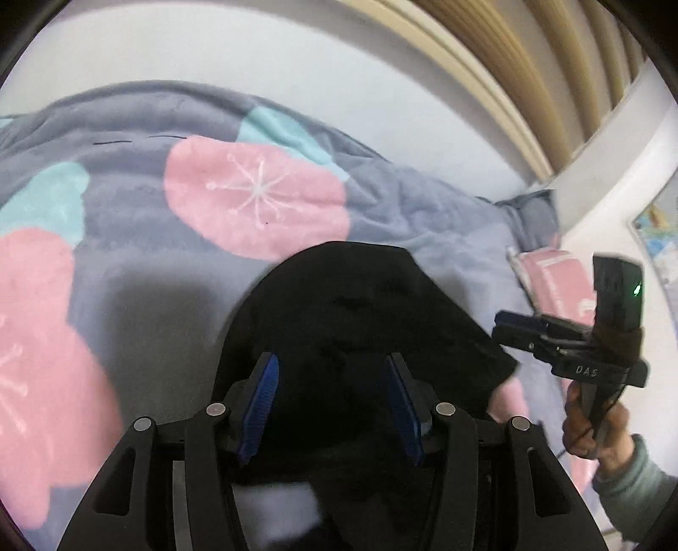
How much distance lies between the spot at pixel (228,337) and the spot at pixel (507,470), point to point, in m? Tell me briefly. Best guess: 0.179 m.
Hey, which is nearer the camera, the spot at pixel (507,470) or the spot at pixel (353,149)? Tell me briefly. the spot at pixel (507,470)
Which sits closer to the camera, the spot at pixel (352,107) or the spot at pixel (319,80), in this frame? Tell me briefly. That's the spot at pixel (319,80).
If I'm looking through this camera, how far away is the spot at pixel (228,337), in m? Tell me briefly. That's 0.176 m.
Depth of the spot at pixel (337,112) from the viewer, in m? Tell me briefly. I'd say 0.342 m.
Work out how far the spot at pixel (466,189) is from the camera's viewpoint. I need it in m. Tell me briefly. 0.574 m.
